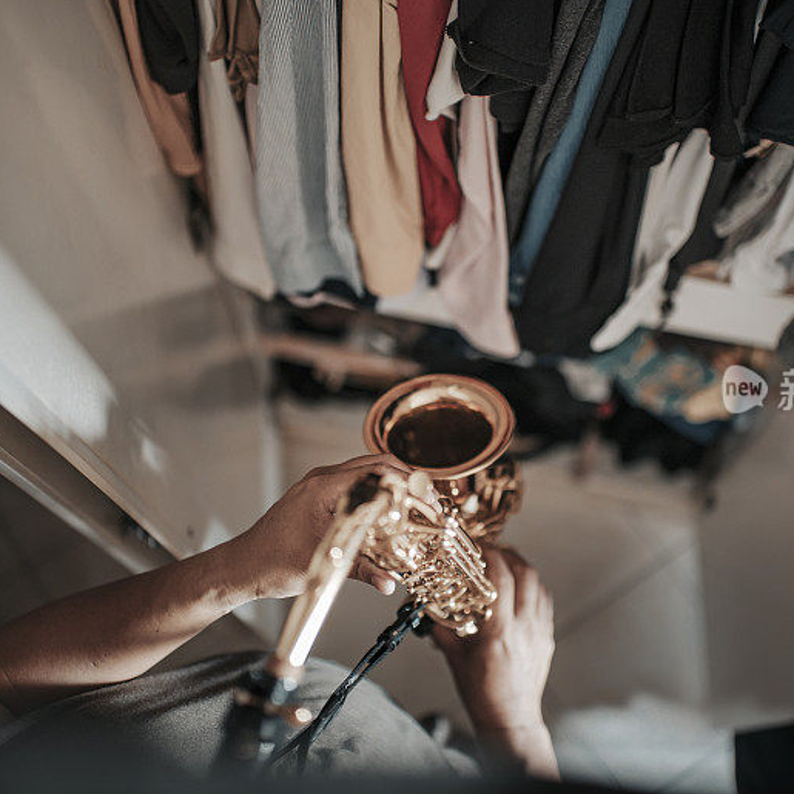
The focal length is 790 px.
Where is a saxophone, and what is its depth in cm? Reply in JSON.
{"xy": [401, 532], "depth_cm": 52.1}
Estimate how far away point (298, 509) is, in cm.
52.4
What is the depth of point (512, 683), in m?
0.64
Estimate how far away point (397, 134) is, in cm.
67.8
